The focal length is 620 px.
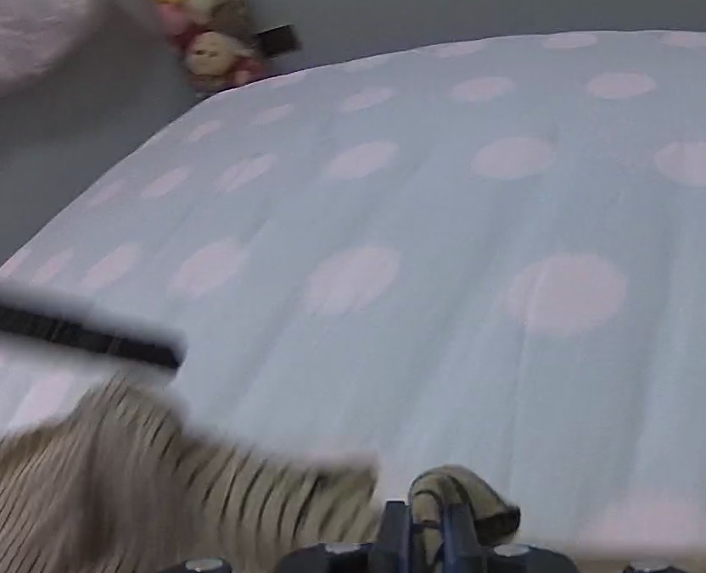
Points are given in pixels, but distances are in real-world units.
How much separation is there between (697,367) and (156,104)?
5.943ft

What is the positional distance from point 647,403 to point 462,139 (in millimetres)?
359

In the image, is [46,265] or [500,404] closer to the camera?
[500,404]

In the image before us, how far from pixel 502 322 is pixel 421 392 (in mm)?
64

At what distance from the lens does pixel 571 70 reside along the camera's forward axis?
2.131 ft

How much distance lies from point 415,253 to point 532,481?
21.0 centimetres

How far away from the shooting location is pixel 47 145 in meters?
1.531

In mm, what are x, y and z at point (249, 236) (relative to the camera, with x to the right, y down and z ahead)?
(-90, -45, 557)

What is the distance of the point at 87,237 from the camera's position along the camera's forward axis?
0.731m

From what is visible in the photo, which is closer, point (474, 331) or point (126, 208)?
point (474, 331)

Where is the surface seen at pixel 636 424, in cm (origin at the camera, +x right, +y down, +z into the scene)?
(12.8, 6.1, 26.5)

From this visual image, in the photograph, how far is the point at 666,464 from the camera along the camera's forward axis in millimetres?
242

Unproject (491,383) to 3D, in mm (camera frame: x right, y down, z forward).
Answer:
(70, 49, 317)

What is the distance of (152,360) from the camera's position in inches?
10.61

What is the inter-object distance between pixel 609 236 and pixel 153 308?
357 mm

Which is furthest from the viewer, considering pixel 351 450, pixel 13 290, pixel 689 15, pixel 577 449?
pixel 689 15

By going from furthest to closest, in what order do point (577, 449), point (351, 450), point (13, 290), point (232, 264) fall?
point (13, 290)
point (232, 264)
point (351, 450)
point (577, 449)

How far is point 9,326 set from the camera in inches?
9.20

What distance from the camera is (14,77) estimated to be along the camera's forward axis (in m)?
1.349

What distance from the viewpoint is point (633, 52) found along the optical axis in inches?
25.54

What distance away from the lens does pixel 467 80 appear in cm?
70.9

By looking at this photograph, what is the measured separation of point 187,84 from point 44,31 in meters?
0.585

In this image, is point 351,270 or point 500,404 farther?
point 351,270
